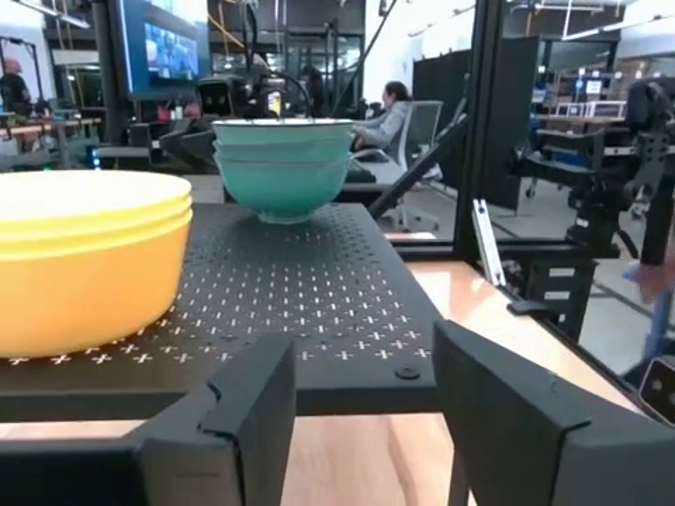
gripper advance needed to reach the yellow bowl at <14, 307>: 0.052 m
TCP lateral offset to the yellow bowl at <14, 307>: 0.121 m left
